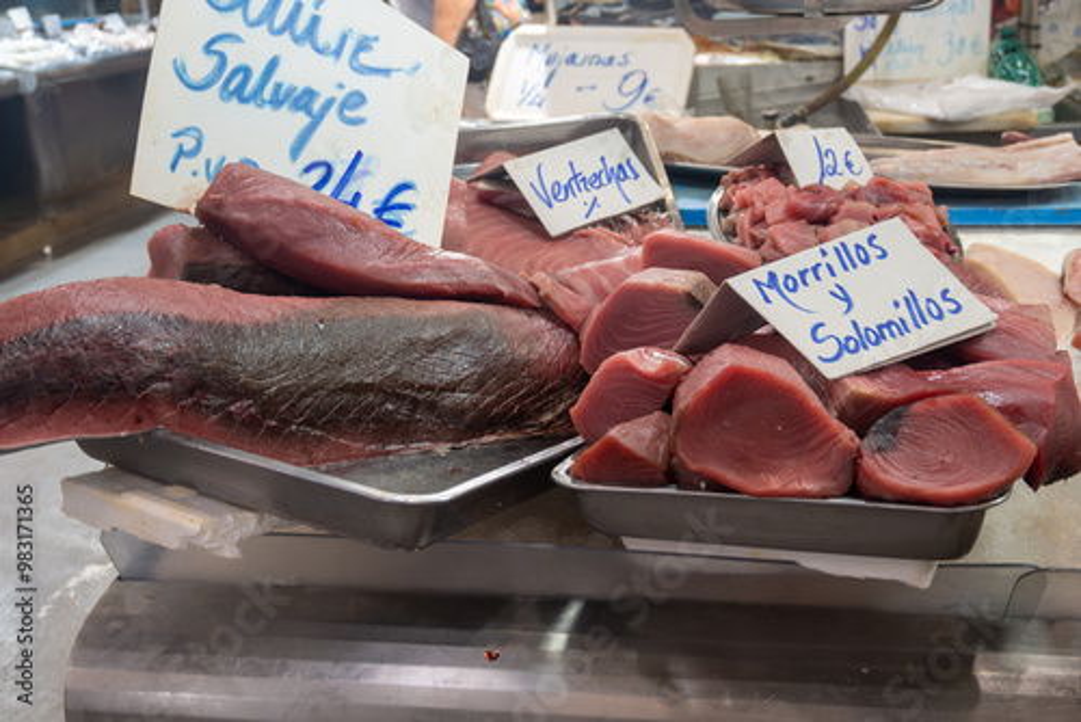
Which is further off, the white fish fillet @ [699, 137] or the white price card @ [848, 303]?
the white fish fillet
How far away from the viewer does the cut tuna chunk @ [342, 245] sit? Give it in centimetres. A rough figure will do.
106 centimeters
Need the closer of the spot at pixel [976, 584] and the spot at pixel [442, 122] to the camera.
the spot at pixel [976, 584]
